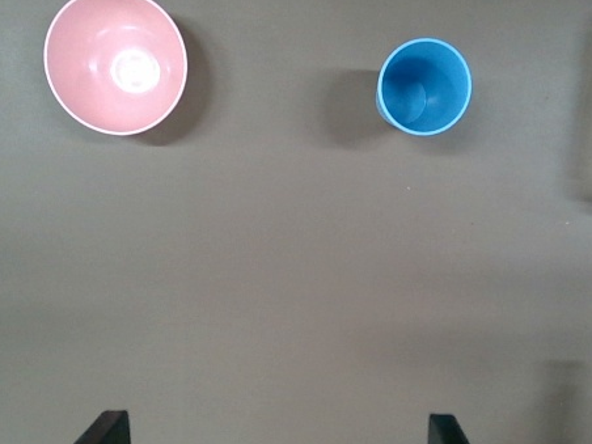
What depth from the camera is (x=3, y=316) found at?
0.587m

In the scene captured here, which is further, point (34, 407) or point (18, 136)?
point (34, 407)

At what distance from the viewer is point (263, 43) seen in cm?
54.6

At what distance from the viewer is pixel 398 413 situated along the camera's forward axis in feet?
1.981

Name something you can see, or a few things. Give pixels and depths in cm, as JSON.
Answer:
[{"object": "pink bowl", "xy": [114, 60], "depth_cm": 53.5}, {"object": "blue cup", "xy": [425, 88], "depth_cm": 54.1}]

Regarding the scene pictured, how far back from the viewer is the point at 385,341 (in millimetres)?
592

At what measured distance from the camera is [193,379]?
1.960ft

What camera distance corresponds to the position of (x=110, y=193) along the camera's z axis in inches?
22.34

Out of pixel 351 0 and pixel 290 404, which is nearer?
pixel 351 0

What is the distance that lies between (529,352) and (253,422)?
34.5 cm

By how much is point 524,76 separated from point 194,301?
447mm

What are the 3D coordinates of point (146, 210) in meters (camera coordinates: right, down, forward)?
(-0.166, -0.013, 0.570)

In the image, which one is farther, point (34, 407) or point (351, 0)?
point (34, 407)

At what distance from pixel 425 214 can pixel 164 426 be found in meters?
0.399

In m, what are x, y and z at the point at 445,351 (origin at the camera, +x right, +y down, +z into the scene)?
(0.180, 0.155, 0.593)

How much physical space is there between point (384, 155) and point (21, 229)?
0.412 m

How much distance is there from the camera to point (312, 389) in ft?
1.968

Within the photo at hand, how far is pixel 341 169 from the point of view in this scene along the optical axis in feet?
1.852
